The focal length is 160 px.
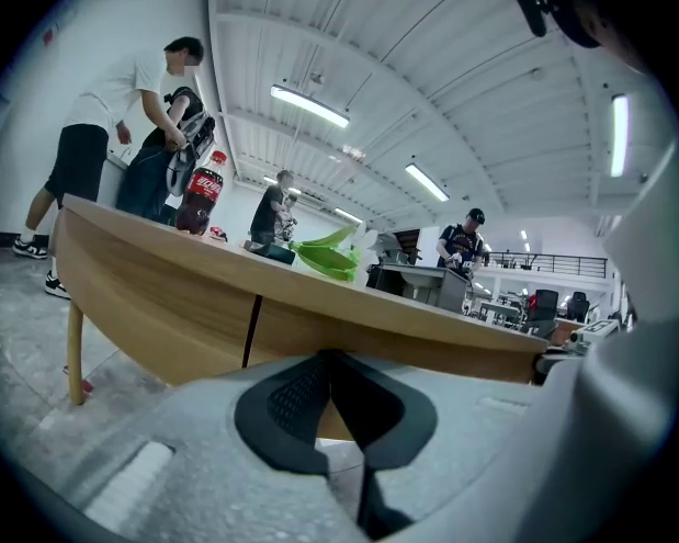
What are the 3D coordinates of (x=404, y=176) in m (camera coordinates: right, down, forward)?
(1.428, -2.077, 3.210)

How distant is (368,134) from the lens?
2369mm

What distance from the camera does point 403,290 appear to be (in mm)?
1981

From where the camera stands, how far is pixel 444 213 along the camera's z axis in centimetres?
403.5

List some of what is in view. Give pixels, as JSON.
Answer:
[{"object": "drawer", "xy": [423, 339]}]

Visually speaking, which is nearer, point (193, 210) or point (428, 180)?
point (193, 210)

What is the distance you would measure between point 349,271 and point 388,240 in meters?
5.73

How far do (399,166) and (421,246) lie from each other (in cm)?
256.1

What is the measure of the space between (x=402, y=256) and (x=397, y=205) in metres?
1.72

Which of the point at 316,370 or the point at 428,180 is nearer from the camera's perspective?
the point at 316,370

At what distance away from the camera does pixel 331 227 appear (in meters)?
5.41

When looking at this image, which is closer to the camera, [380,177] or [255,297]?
[255,297]

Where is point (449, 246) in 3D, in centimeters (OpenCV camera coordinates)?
(125.9, -28.5, 170.8)

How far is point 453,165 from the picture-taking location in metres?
2.35

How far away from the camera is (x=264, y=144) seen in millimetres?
3138

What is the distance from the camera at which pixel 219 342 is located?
0.09 metres

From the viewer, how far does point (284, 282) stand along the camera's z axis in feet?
0.24

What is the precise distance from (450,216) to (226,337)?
5098 millimetres
